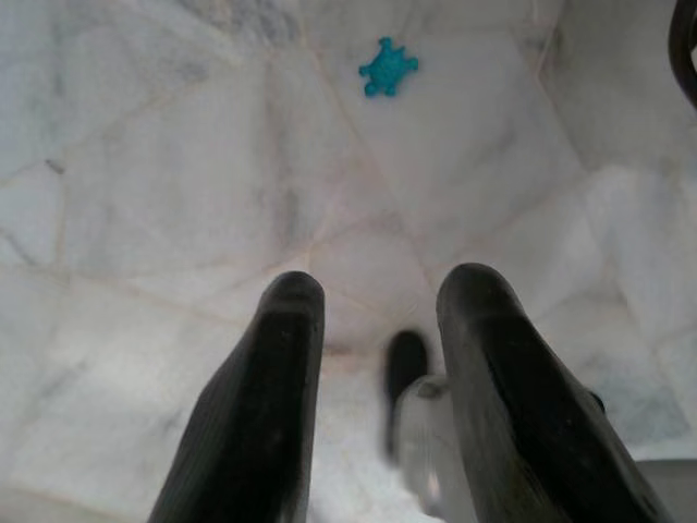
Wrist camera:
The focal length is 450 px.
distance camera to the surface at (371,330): 64.2 cm.
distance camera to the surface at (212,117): 65.7 cm.
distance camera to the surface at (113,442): 62.9 cm.
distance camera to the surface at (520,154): 66.2 cm.
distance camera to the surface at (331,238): 65.0 cm.
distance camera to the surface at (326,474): 62.5 cm.
